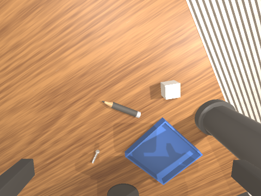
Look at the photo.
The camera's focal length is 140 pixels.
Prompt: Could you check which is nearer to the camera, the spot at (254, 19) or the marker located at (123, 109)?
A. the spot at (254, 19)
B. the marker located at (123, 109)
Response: B

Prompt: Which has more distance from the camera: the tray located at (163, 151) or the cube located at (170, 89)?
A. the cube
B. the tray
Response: B

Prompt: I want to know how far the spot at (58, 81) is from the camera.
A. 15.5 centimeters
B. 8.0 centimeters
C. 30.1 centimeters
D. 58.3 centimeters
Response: C

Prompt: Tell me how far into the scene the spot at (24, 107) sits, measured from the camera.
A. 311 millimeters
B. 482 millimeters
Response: A

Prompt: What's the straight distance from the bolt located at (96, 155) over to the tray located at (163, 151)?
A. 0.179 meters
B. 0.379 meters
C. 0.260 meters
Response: A

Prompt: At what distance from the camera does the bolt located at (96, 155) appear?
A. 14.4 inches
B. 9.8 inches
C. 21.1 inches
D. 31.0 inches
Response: A

